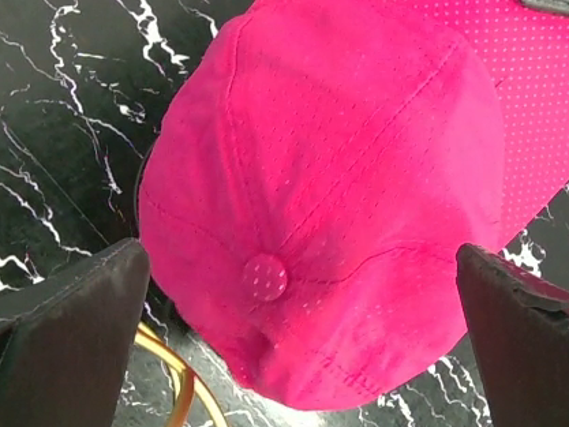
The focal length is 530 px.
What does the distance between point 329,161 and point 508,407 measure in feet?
0.33

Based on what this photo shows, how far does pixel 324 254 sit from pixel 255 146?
0.153 feet

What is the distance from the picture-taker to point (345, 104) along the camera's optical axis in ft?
0.61

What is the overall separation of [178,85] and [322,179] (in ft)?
0.81

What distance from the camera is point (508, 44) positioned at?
0.23m

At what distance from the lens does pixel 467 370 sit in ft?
1.51

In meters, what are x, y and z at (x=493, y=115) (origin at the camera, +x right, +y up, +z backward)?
(0.081, 0.038, -0.201)

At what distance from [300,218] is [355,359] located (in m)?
0.06

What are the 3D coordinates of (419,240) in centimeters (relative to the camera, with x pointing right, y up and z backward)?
(4.7, -0.9, -18.5)

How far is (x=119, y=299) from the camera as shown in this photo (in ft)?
0.43

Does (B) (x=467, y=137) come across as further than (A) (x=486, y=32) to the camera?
No

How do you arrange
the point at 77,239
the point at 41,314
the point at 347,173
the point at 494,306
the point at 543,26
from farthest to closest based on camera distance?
the point at 77,239 > the point at 543,26 > the point at 347,173 > the point at 494,306 > the point at 41,314

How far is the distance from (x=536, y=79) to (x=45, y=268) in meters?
0.31

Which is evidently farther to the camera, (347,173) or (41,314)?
(347,173)

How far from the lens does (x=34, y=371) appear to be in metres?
0.09

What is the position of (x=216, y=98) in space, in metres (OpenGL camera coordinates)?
(-0.026, 0.044, -0.203)

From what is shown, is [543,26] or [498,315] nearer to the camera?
[498,315]

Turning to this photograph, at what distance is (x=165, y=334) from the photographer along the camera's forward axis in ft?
1.25

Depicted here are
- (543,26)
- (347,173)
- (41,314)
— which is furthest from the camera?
(543,26)

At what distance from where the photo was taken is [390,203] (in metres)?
0.18

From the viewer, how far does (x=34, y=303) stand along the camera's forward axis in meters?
0.10

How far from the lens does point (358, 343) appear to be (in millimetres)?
196

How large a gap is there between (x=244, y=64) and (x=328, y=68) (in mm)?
33
